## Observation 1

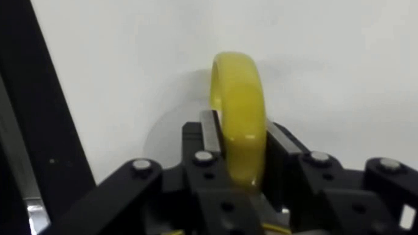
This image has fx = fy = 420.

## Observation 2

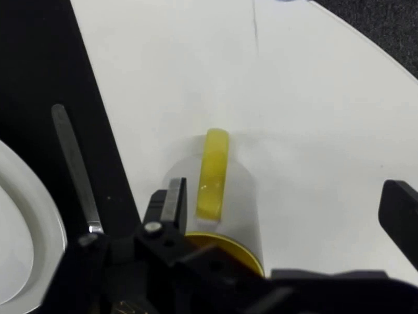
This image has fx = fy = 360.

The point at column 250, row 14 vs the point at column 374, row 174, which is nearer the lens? The point at column 250, row 14.
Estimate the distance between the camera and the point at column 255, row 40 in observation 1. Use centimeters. 21.9 centimeters.
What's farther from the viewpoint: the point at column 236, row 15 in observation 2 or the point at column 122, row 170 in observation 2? The point at column 122, row 170 in observation 2.
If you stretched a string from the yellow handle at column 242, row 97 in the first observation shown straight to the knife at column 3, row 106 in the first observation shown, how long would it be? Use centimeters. 14.7 centimeters.
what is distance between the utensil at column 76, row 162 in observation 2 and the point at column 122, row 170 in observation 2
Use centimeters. 3.9 centimeters.
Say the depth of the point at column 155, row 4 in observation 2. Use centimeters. 24.1 centimeters.
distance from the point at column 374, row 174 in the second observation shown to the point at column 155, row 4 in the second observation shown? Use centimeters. 21.9 centimeters.
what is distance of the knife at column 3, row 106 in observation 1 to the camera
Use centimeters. 22.6 centimeters.
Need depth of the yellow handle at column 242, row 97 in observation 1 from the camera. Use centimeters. 15.9 centimeters.
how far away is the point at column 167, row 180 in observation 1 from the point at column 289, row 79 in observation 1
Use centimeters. 12.5 centimeters.
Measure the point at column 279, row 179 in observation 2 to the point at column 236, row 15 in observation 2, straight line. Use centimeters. 13.7 centimeters.
